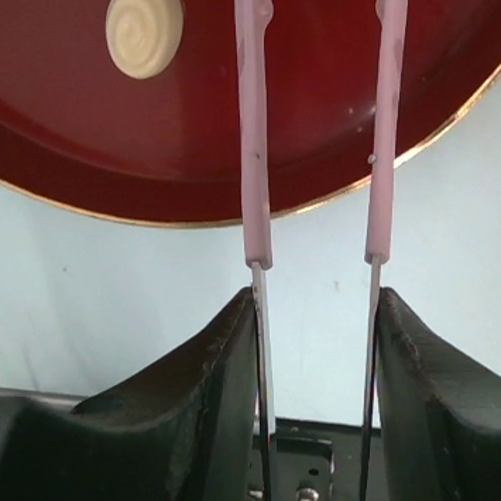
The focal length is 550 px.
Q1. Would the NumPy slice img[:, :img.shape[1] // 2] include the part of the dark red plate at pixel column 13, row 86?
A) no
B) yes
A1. B

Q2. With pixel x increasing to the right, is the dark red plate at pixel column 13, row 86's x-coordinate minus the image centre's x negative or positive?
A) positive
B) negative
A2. B

